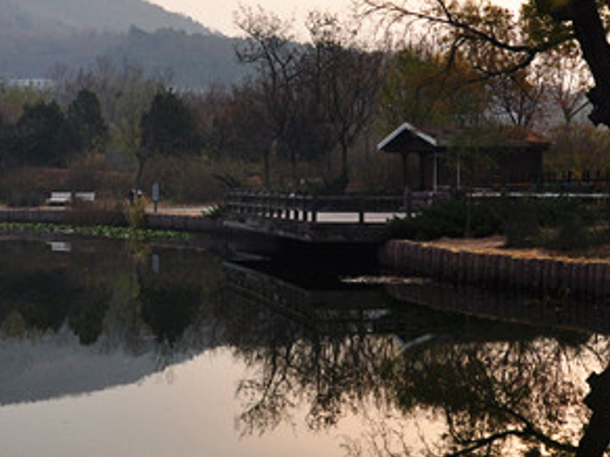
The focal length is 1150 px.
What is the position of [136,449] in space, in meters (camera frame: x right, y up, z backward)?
(-1.74, -2.29, -11.81)

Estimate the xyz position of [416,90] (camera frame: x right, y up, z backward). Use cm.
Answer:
(332, 415, -3522)

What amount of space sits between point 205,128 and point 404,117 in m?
20.7

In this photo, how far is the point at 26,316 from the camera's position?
74.1ft

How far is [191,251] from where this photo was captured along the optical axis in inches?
1626

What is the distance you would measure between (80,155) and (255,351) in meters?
54.1

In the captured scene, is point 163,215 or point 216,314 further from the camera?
point 163,215

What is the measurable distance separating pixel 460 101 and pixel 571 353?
20880mm

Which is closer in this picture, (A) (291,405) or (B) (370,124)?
(A) (291,405)

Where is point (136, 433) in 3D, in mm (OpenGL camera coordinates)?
(-1864, -2268, -12658)

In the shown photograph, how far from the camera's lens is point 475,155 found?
37355 mm

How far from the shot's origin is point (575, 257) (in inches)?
1019

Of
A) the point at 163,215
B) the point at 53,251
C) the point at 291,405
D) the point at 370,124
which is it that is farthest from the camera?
the point at 370,124

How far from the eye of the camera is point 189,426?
12.9 meters

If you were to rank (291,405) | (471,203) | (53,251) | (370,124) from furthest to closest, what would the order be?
1. (370,124)
2. (53,251)
3. (471,203)
4. (291,405)

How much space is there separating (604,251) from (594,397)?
13.0 m

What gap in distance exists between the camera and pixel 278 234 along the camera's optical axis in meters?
35.2

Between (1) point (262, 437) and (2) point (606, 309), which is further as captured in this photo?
(2) point (606, 309)

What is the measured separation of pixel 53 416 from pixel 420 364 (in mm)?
5515

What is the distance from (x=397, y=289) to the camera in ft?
88.9

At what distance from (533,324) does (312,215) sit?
14050mm

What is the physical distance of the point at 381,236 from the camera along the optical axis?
108ft

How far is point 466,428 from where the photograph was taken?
40.8 ft
